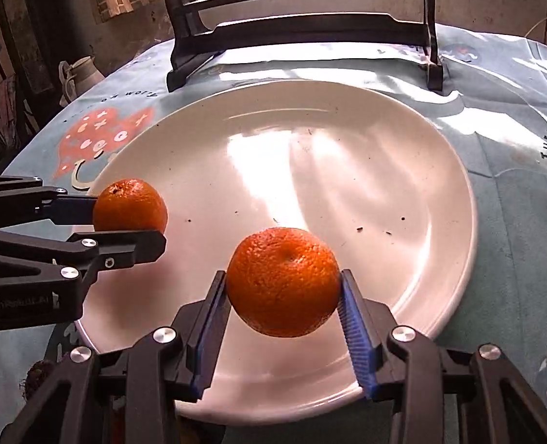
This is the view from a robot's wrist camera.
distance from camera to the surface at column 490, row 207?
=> 15.2 centimetres
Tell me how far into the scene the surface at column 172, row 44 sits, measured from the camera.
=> 54.8 centimetres
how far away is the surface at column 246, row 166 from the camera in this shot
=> 22.0 centimetres
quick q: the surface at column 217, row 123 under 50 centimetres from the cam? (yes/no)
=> Yes
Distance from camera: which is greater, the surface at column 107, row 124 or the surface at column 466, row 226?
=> The surface at column 107, row 124
